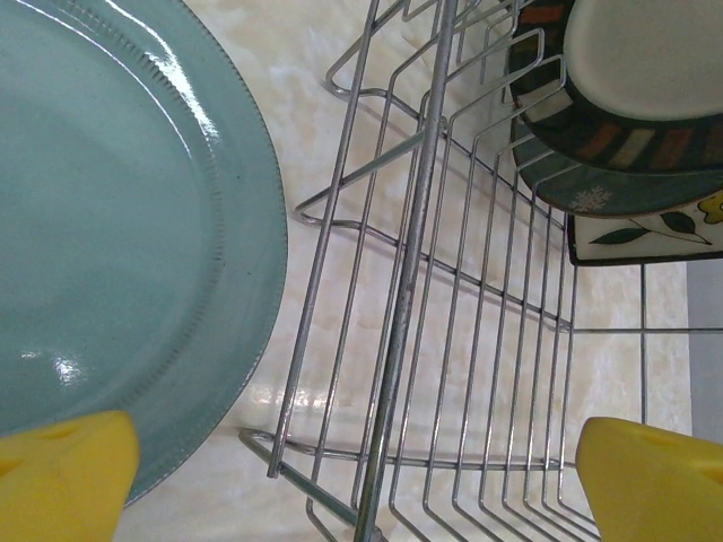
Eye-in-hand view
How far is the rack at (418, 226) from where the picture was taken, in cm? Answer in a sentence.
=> Looking through the camera, the rack at (418, 226) is about 12.5 cm away.
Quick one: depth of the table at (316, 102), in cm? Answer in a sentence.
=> The range from the camera to the table at (316, 102) is 24.8 cm.
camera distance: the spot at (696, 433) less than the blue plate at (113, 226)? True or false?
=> false
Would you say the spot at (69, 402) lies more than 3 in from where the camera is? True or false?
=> true
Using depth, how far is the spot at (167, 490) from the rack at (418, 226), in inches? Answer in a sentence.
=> Measured point to point, the spot at (167, 490) and the rack at (418, 226) are 5.9 in apart.
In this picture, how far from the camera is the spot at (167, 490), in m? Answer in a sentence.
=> The spot at (167, 490) sits 0.181 m from the camera.
